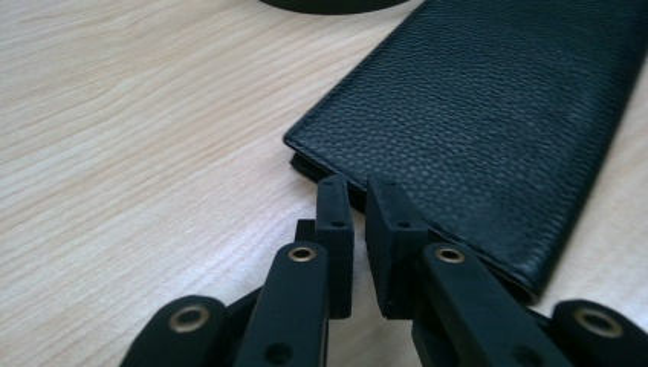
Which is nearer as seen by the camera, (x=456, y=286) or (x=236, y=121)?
(x=456, y=286)

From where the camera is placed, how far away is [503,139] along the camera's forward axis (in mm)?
111

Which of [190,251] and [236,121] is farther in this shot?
[236,121]

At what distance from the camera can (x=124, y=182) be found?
0.13 meters

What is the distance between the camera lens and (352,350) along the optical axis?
0.10 meters

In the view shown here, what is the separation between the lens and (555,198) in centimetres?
11.2

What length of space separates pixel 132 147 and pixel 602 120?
194mm

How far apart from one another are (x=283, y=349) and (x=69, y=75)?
0.20 meters

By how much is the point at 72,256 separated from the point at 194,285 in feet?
0.16

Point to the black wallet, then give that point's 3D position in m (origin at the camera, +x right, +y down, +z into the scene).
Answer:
(489, 113), at (0.060, -0.025, 0.120)

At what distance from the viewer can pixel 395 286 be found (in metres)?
0.08

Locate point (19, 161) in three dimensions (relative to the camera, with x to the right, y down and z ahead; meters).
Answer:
(-0.132, -0.010, 0.143)

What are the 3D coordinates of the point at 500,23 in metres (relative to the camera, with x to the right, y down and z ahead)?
(0.087, -0.079, 0.162)

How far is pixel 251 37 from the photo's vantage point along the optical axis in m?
0.18

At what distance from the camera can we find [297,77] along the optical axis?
16.3cm

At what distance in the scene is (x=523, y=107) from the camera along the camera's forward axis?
0.407 ft

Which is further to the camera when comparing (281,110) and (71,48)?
(71,48)

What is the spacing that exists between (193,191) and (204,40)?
0.10 m
